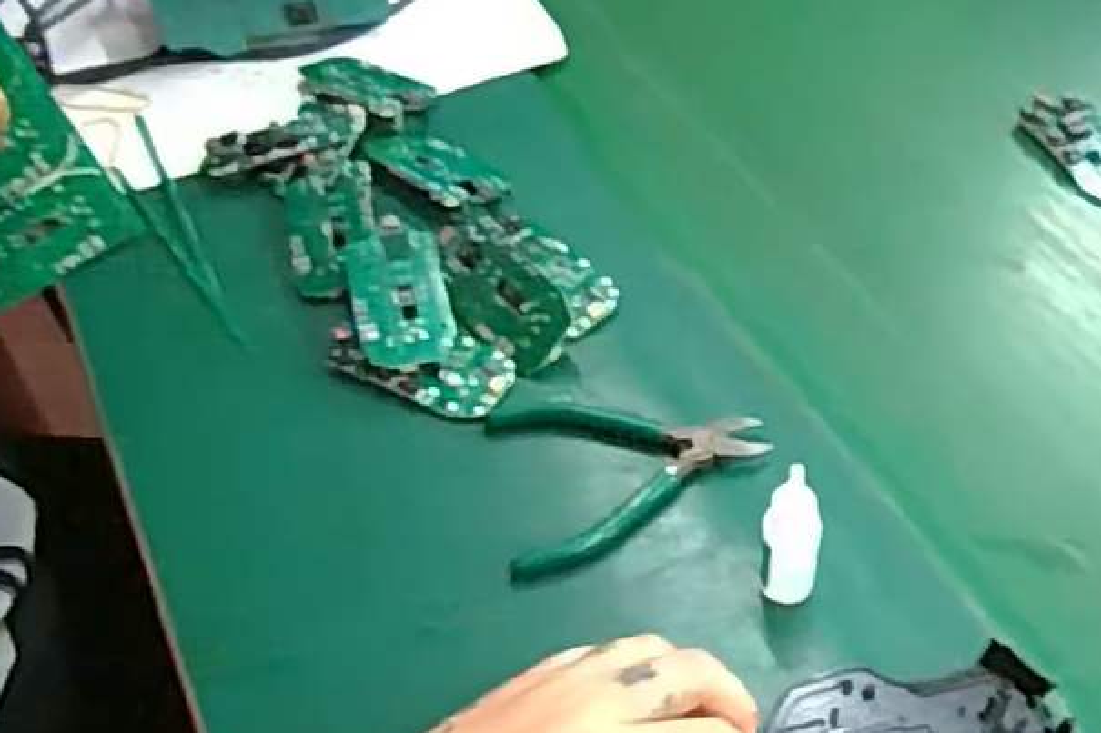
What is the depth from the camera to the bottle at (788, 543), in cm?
46.7
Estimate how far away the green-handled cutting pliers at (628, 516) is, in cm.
52.9
